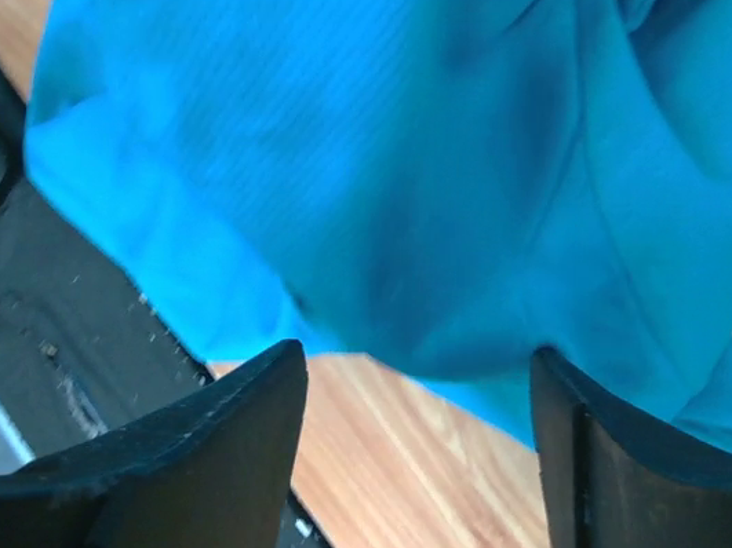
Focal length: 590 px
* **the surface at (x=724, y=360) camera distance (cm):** 14.5
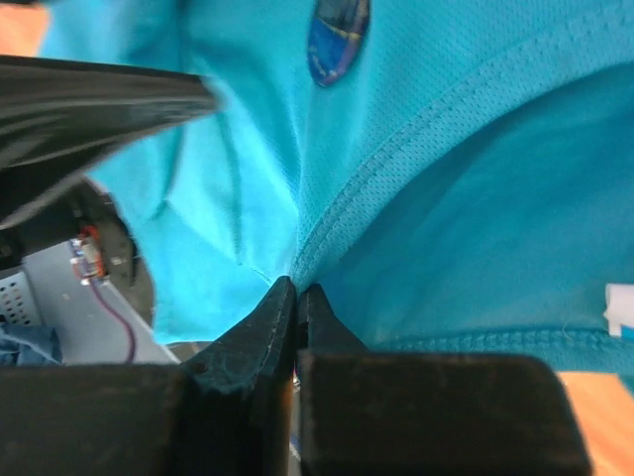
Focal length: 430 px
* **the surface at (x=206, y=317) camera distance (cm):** 32.9
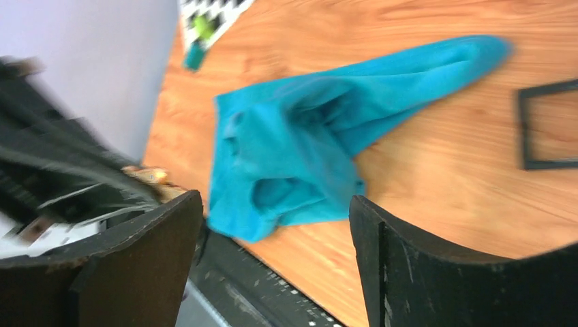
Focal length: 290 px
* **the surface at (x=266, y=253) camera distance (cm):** 42.4
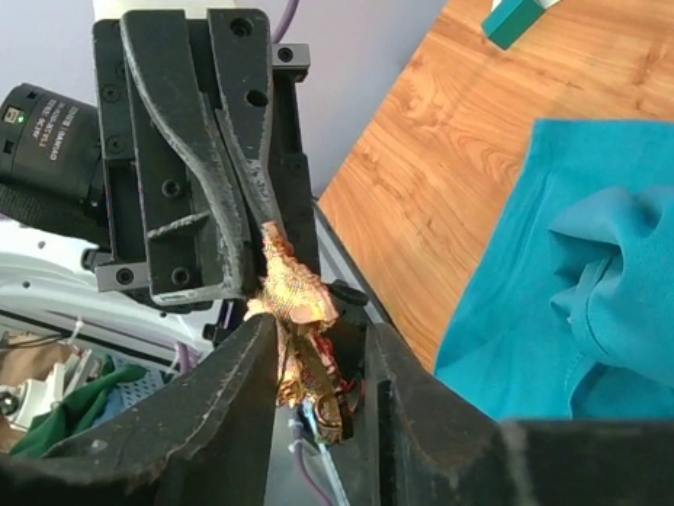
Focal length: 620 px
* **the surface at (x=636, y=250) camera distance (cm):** 24.1
